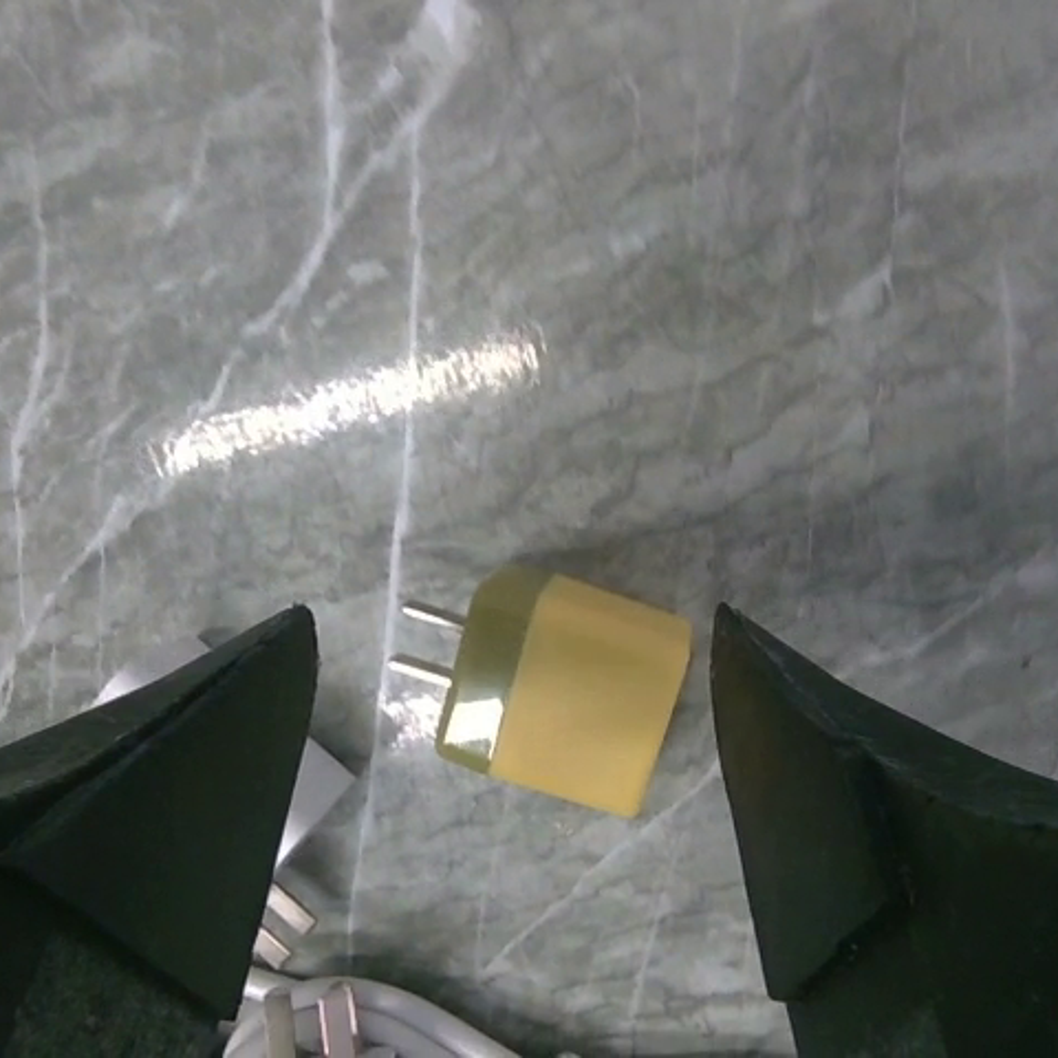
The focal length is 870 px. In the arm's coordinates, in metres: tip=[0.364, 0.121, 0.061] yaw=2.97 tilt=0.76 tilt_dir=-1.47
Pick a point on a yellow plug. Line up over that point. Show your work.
Yellow plug: at (563, 682)
Spot straight below the gripper: (545, 597)
Gap right in the image ≈ 0.005 m
Gap up in the image ≈ -0.016 m
Image right, in the arm's axes = (cos(yaw), sin(yaw)) = (cos(2.97), sin(2.97)) = (-0.985, 0.171)
Image up, in the arm's axes = (-sin(yaw), cos(yaw)) = (-0.171, -0.985)
Move = gap right * image right + gap up * image up = 0.005 * (-0.985, 0.171) + (-0.016) * (-0.171, -0.985) = (-0.002, 0.017) m
Goal = tip + move = (0.364, 0.121) + (-0.002, 0.017) = (0.362, 0.138) m
Length of the move = sqrt((-0.002)^2 + 0.017^2) = 0.017 m
Lined up before the move (within 0.02 m)? 0.017 < 0.02, so yes
